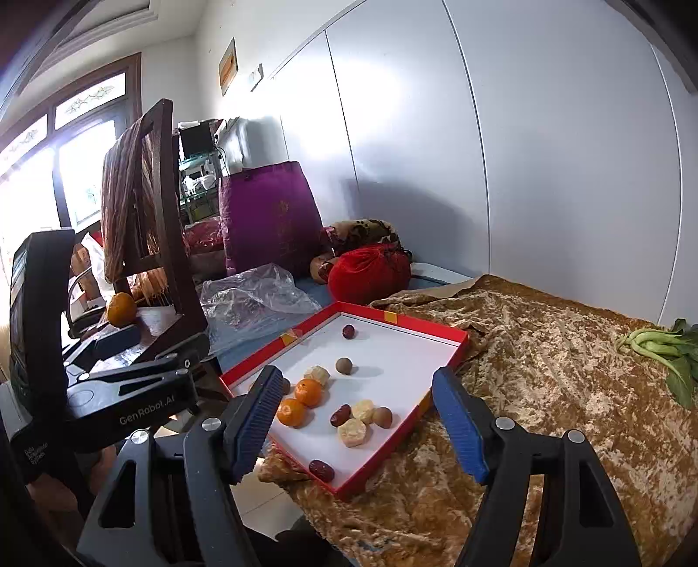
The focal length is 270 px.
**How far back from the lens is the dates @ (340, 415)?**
27.8 cm

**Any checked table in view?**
no

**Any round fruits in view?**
yes

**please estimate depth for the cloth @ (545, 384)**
27.2 cm

